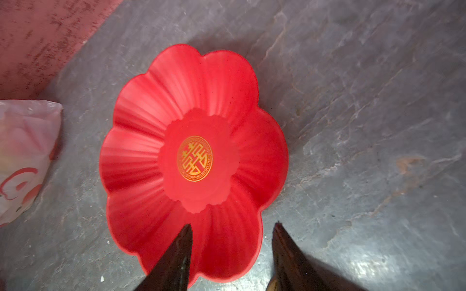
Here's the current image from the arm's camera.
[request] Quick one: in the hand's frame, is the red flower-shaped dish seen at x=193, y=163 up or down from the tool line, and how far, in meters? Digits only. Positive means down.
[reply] 0.042
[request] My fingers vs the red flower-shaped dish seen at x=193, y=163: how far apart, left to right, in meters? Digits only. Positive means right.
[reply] -0.050
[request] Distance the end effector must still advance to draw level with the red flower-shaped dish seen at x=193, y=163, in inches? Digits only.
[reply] 5.2
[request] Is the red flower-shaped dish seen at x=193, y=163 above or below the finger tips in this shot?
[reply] above
